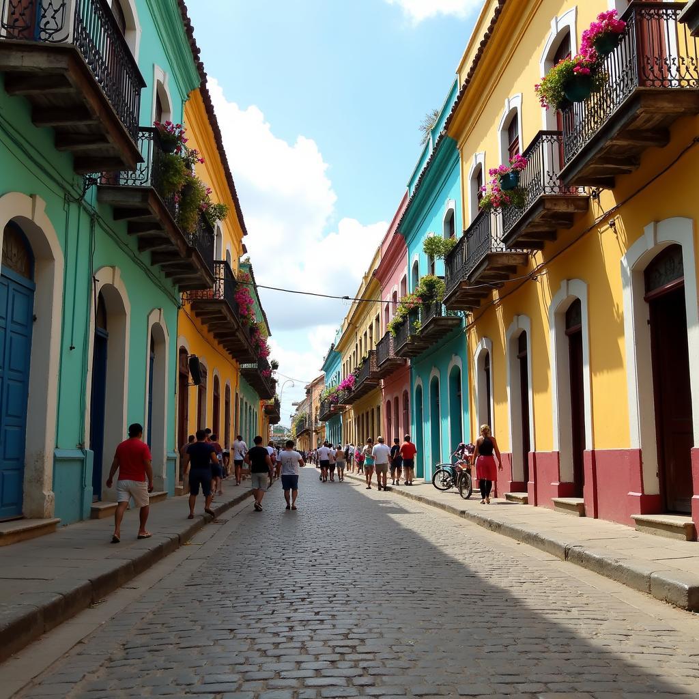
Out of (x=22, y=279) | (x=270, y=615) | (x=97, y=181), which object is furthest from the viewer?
(x=97, y=181)

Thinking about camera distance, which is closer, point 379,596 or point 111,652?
point 111,652

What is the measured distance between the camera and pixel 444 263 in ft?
66.5

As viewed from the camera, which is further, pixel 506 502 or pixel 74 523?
pixel 506 502

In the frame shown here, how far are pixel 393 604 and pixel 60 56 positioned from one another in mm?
5978

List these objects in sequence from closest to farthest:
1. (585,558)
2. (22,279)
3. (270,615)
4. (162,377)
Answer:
(270,615) → (585,558) → (22,279) → (162,377)

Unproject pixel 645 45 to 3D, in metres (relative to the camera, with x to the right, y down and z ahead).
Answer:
(3.44, -3.54, 8.95)

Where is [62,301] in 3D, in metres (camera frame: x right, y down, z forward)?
(-3.71, -0.62, 9.95)

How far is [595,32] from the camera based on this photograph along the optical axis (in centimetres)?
933

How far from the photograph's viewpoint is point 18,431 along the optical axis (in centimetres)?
917

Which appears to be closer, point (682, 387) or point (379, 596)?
point (379, 596)

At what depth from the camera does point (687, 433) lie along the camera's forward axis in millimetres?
9430

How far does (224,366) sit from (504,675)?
2285 centimetres

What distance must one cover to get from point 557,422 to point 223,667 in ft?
30.6

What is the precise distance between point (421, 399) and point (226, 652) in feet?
69.2

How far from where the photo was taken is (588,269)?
11547mm

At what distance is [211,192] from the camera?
21.5m

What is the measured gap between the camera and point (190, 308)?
18.8m

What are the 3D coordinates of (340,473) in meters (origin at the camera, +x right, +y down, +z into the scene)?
(-0.36, 4.87, 30.25)

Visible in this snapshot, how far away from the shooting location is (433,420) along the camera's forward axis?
78.4 ft

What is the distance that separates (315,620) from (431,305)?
52.5 ft

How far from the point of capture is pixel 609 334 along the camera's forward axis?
35.4ft

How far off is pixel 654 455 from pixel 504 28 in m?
9.54
